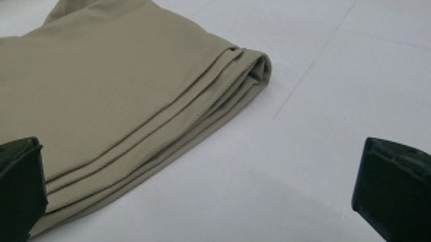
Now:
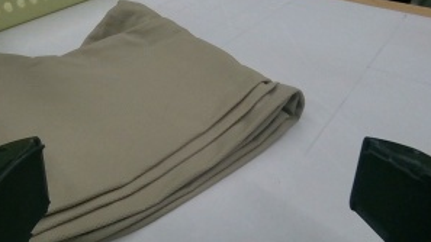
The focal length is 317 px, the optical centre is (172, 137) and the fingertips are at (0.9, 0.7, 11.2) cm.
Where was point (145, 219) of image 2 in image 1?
[113, 194]
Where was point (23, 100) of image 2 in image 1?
out of view
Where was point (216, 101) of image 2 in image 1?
[182, 71]
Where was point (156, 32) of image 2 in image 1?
[120, 5]
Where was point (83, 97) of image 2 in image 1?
[45, 77]
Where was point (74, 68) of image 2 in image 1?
[36, 48]
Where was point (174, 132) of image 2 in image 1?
[141, 106]
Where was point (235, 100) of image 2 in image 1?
[202, 69]
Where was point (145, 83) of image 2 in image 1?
[110, 58]
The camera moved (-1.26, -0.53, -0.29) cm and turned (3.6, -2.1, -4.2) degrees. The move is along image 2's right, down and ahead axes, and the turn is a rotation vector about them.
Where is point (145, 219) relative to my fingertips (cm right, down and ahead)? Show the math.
Match in image 1: (113, 194)
Lens distortion: small
Corrected for the turn = (113, 194) rotated by (-3.6, 2.1, 4.2) degrees = (119, 210)
Parallax in x = 119 − 145 = -26 px
Pixels from centre = 119 − 172 = -53 px
Depth = (focal length × move right − pixels from centre × move ahead) / parallax = (317 × (-1.26) − (-53) × (-0.29)) / (-26) = (-399.42 − 15.37) / (-26) = -414.79 / (-26) = 16.0 cm
Right of the camera = (x − centre x) × depth / focal length = (145 − 172) × 16.0 / 317 = -1.4 cm
Down from the camera = (y − centre y) × depth / focal length = (219 − 137) × 16.0 / 317 = 4.1 cm
From the fingertips = (right, down, depth) − fingertips = (-1.4, 4.1, 16.0) − (0.9, 0.7, 11.2) = (-2.3, 3.4, 4.8) cm
Is that point where the fingertips would close? no
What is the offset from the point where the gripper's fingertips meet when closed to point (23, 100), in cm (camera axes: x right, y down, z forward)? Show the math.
Match in image 1: out of view, so can't triangulate
Depth ≈ 20.5 cm
Right of the camera = (x − centre x) × depth / focal length = (23 − 172) × 20.5 / 317 = -9.6 cm
Down from the camera = (y − centre y) × depth / focal length = (100 − 137) × 20.5 / 317 = -2.4 cm
From the fingertips = (right, down, depth) − fingertips = (-9.6, -2.4, 20.5) − (0.9, 0.7, 11.2) = (-10.5, -3.1, 9.3) cm
Is that point where the fingertips would close? no
